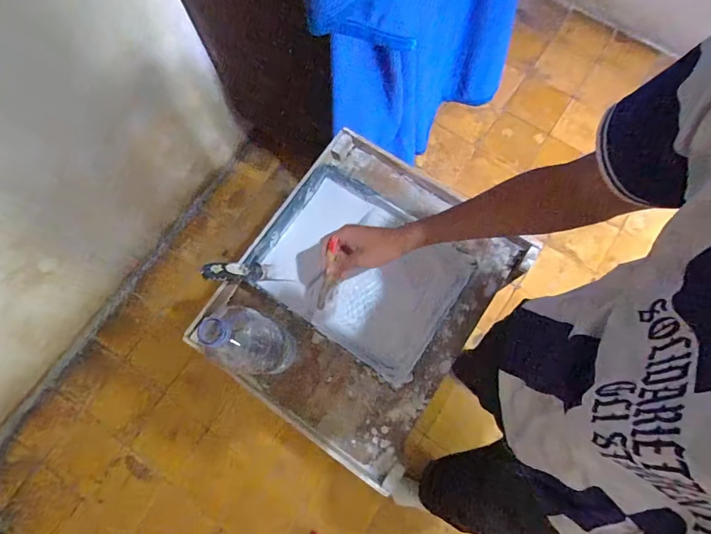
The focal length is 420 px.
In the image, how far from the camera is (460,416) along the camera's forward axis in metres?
1.347

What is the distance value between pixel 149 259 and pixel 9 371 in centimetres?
53.8

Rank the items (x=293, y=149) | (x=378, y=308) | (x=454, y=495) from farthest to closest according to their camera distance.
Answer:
(x=293, y=149)
(x=454, y=495)
(x=378, y=308)

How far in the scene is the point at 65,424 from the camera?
1419 millimetres

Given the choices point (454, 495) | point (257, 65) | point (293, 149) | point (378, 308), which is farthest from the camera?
point (293, 149)

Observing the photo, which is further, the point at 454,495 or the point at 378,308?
the point at 454,495

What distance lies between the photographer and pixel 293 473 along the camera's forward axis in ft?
4.518

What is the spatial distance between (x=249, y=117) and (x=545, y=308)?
124.7 centimetres

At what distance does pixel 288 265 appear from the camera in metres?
0.791

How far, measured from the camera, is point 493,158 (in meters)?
1.686

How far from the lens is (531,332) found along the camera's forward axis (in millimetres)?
563

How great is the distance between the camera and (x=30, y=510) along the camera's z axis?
53.79 inches

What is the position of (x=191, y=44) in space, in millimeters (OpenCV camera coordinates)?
(-472, -639, 1208)

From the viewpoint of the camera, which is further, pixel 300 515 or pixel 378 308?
pixel 300 515

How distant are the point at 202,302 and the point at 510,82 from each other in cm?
152.0

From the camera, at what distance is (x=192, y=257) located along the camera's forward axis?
1575 millimetres

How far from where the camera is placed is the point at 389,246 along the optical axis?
626 mm

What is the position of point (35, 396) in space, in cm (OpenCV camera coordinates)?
(-106.7, 43.2, 140.2)

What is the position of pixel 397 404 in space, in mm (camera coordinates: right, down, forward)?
(75, 248, 759)

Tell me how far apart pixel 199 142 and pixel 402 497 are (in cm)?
138.3

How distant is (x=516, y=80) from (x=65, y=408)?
6.877 feet

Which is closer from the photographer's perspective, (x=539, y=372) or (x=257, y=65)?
(x=539, y=372)

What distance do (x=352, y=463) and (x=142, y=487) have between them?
3.472ft
